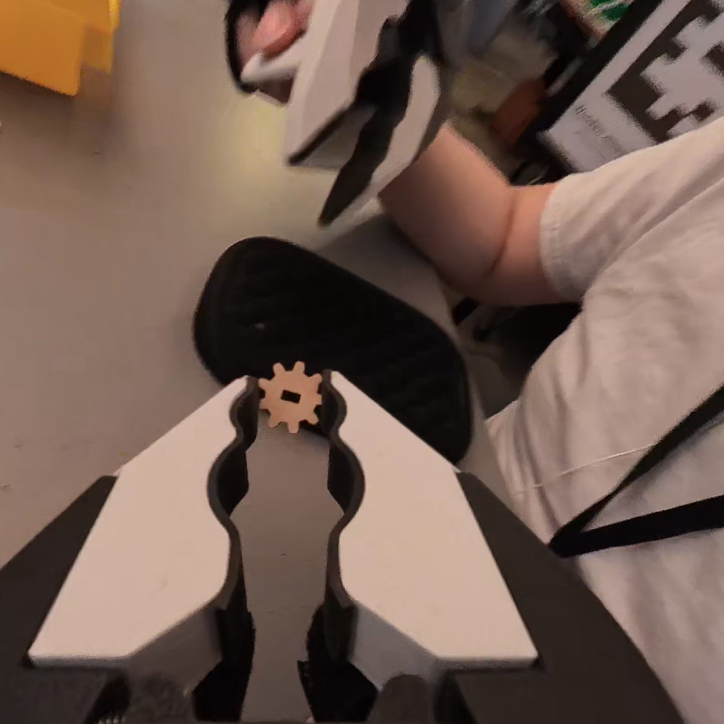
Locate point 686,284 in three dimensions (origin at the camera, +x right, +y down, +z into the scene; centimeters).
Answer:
(19.5, -4.3, 34.2)

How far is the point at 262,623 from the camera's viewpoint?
0.187 m

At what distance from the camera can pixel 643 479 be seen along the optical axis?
0.314 m

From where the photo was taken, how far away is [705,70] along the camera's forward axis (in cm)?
64.0

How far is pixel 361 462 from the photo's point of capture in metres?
0.097

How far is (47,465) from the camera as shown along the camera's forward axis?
0.177 metres

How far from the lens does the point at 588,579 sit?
0.319 m

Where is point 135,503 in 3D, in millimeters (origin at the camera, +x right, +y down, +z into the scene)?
(-41, 26, 81)

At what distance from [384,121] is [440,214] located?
21.7 centimetres

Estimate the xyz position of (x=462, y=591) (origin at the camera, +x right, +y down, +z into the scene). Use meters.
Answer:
(0.014, 0.034, 0.071)

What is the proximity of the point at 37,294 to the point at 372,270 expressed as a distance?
237 millimetres

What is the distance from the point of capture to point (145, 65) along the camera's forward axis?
1.263 feet

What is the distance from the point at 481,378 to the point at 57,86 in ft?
1.595

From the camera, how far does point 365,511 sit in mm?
84

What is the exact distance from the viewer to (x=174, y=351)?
0.802 ft
